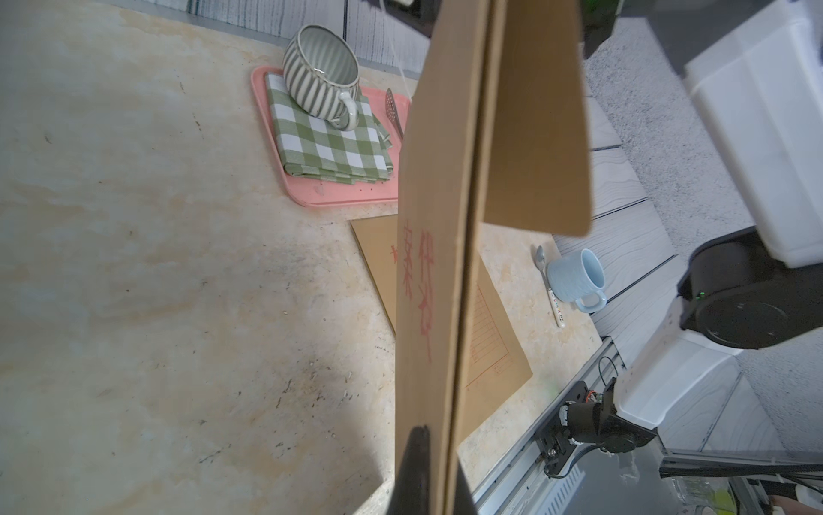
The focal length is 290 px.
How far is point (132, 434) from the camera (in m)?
0.238
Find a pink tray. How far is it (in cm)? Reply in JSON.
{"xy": [310, 192], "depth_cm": 39.9}
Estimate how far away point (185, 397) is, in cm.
26.4
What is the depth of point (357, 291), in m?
0.394
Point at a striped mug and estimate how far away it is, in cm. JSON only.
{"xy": [315, 70], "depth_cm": 37.6}
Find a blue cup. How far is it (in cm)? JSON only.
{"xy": [575, 276], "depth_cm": 63.7}
